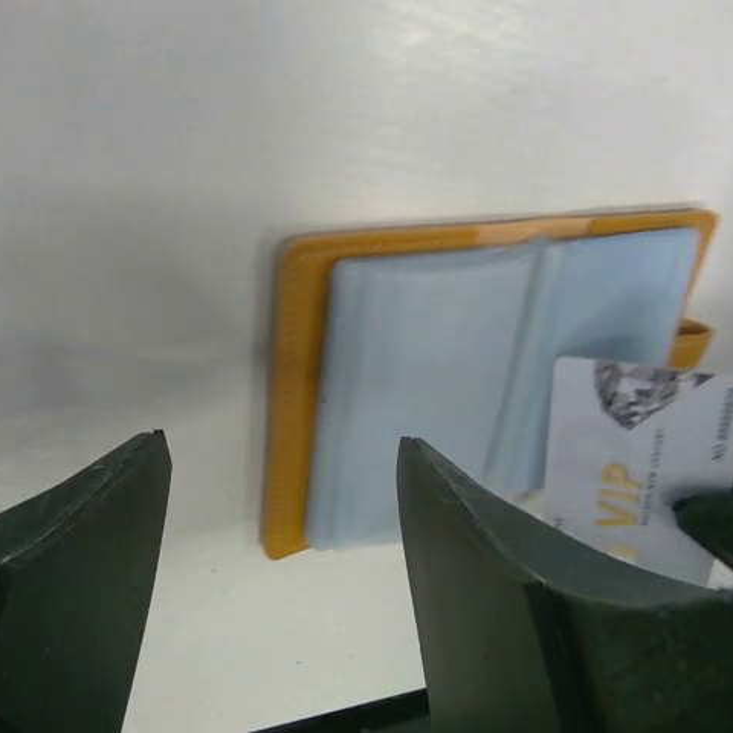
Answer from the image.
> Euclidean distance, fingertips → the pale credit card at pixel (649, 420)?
12.5 cm
